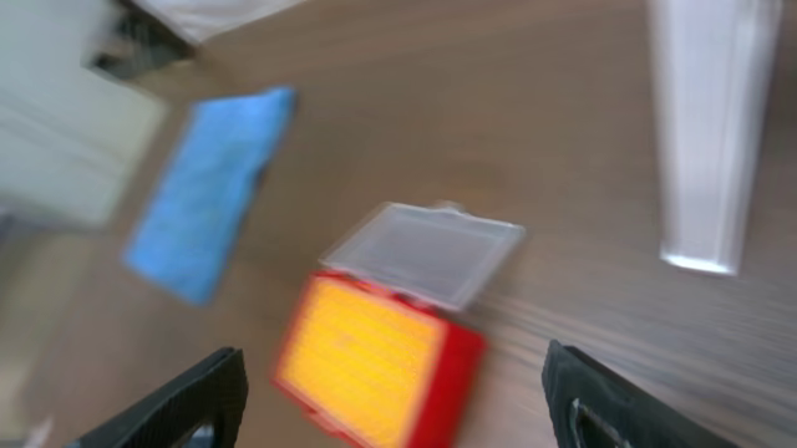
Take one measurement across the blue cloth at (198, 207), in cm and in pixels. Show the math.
Real size ~ 31.5 cm
Edges: (163, 287), (248, 96)
Apparent size = sqrt((248 - 163)**2 + (287 - 96)**2) = 209 px
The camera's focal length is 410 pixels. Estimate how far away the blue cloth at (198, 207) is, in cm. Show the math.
Distance = focal length * real size / apparent size = 410 * 31.5 / 209 = 61.8 cm
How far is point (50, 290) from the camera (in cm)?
122.9
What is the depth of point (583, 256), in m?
0.259
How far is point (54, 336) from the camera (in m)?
0.767
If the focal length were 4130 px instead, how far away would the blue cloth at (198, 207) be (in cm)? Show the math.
Distance = focal length * real size / apparent size = 4130 * 31.5 / 209 = 622.5 cm
